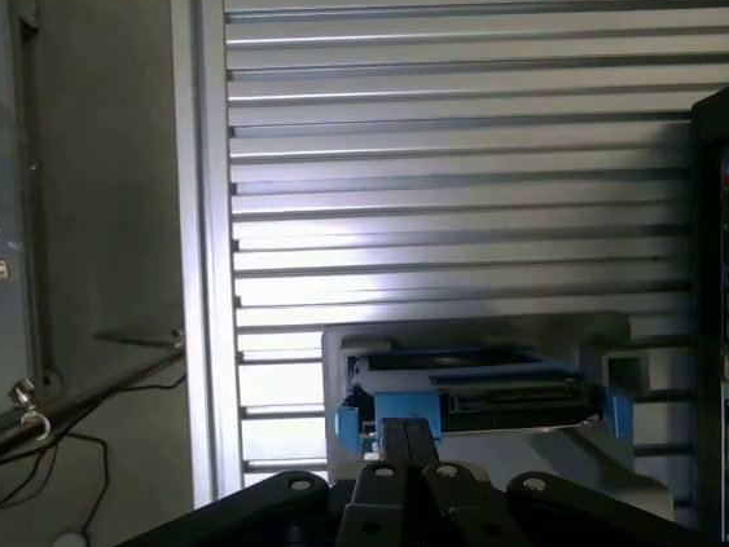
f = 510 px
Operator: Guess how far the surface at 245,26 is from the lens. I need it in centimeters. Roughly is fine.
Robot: Roughly 36cm.
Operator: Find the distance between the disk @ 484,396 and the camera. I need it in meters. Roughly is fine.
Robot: Roughly 0.21m.
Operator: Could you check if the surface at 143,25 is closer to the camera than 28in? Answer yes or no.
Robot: No.
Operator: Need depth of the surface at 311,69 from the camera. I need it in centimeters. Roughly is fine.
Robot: Roughly 36cm.
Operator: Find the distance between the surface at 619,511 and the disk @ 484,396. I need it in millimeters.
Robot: Roughly 117mm.
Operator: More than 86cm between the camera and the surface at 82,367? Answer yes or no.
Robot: Yes.
